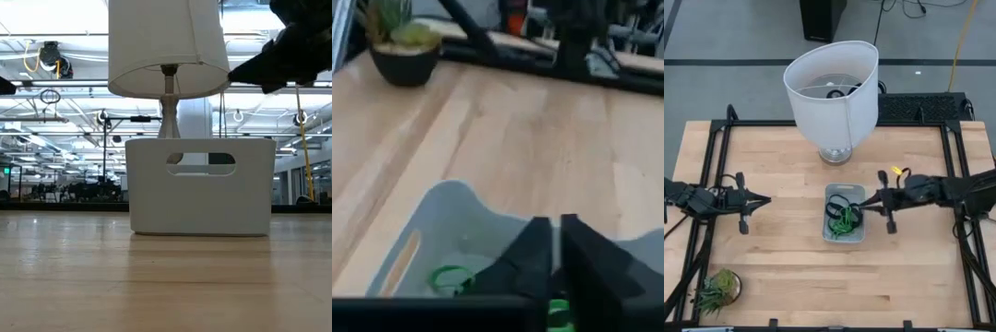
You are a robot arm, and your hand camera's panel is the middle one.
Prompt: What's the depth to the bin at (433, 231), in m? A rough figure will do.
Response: About 0.26m.

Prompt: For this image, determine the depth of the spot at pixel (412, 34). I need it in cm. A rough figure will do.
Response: About 49cm.

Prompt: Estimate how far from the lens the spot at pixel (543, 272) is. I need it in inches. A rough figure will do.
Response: About 3in.

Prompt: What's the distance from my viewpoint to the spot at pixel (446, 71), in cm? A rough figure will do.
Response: About 57cm.

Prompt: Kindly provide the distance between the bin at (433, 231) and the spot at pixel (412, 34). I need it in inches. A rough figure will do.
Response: About 13in.

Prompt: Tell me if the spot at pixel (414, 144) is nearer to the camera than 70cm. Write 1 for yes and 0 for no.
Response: 1

